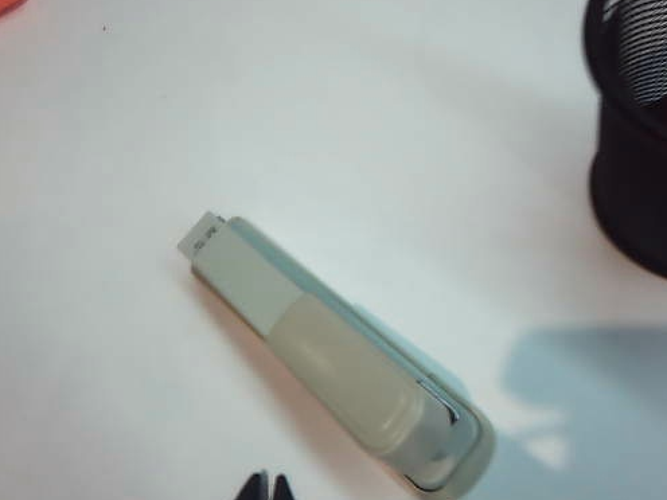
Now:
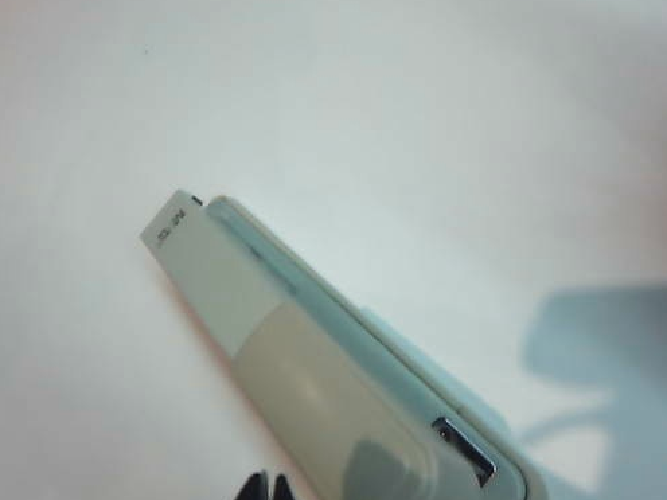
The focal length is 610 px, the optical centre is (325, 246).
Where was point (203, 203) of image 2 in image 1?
[225, 221]
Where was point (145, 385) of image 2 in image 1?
[174, 369]
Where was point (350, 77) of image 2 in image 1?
[341, 125]
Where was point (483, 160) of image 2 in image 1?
[446, 193]
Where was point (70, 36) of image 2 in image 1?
[92, 79]
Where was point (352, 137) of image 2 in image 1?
[344, 172]
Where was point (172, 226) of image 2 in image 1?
[206, 239]
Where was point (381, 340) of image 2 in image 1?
[370, 328]
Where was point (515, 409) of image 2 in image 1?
[471, 375]
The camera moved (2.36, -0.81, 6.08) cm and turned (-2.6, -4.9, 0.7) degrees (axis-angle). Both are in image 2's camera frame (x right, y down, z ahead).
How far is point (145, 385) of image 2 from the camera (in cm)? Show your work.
In image 1: (174, 369)
Lens distortion: small
With the camera's turn undone = (174, 369) rotated by (2.6, 4.9, -0.7) degrees = (231, 340)
Shift in x = 231 - 145 = 86 px
Pixels from centre = 231 - 325 = -94 px
Depth = (focal length * move right - pixels from centre * move ahead) / shift = (610 * 2.36 - (-94) * 6.08) / 86 = (1439.6 - (-571.52)) / 86 = 2011.12 / 86 = 23.4 cm
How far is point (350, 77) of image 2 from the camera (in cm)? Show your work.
In image 1: (341, 125)
Lens distortion: small
With the camera's turn undone = (341, 125) rotated by (2.6, 4.9, -0.7) degrees = (392, 95)
Shift in x = 392 - 350 = 42 px
Pixels from centre = 392 - 325 = 67 px
Depth = (focal length * move right - pixels from centre * move ahead) / shift = (610 * 2.36 - 67 * 6.08) / 42 = (1439.6 - 407.36) / 42 = 1032.24 / 42 = 24.6 cm
